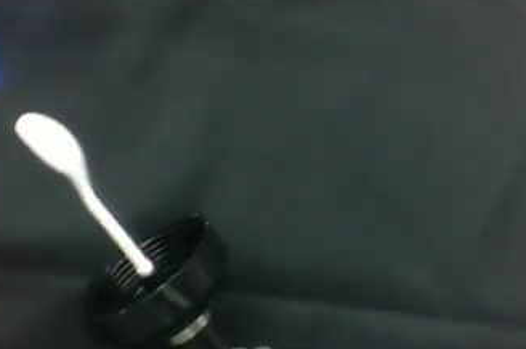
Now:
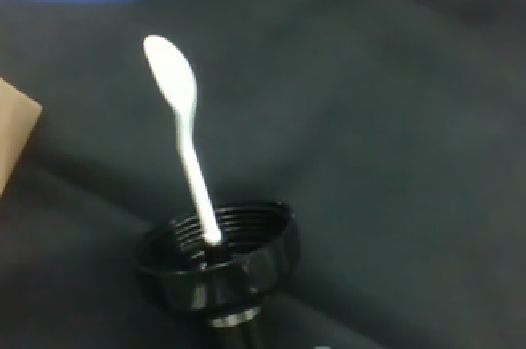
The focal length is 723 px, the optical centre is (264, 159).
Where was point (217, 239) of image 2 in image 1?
[149, 269]
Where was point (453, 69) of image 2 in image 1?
[303, 41]
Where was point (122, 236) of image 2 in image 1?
[68, 295]
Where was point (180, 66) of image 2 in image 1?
[58, 133]
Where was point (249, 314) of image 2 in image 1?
[202, 321]
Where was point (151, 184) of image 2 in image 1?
[77, 241]
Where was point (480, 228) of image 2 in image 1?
[376, 169]
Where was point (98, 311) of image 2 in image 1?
out of view
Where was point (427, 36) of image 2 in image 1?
[271, 20]
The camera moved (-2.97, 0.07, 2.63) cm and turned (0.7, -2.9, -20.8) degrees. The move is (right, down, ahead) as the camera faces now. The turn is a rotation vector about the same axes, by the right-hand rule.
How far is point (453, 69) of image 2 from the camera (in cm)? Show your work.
In image 1: (303, 41)
Lens distortion: small
Without the rotation = (303, 41) rotated by (-0.7, 2.9, 20.8) degrees = (377, 77)
Parallax in x = 377 - 453 = -76 px
Pixels from centre = 377 - 264 = 113 px
Depth = (focal length × move right - pixels from centre × move ahead) / parallax = (723 × (-2.97) - 113 × 2.63) / (-76) = (-2147.31 - 297.19) / (-76) = -2444.5 / (-76) = 32.2 cm
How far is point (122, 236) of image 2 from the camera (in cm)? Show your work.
In image 1: (68, 295)
Lens distortion: small
Without the rotation = (68, 295) rotated by (-0.7, 2.9, 20.8) degrees = (69, 231)
Parallax in x = 69 - 122 = -53 px
Pixels from centre = 69 - 264 = -195 px
Depth = (focal length × move right - pixels from centre × move ahead) / parallax = (723 × (-2.97) - (-195) × 2.63) / (-53) = (-2147.31 - (-512.85)) / (-53) = -1634.46 / (-53) = 30.8 cm
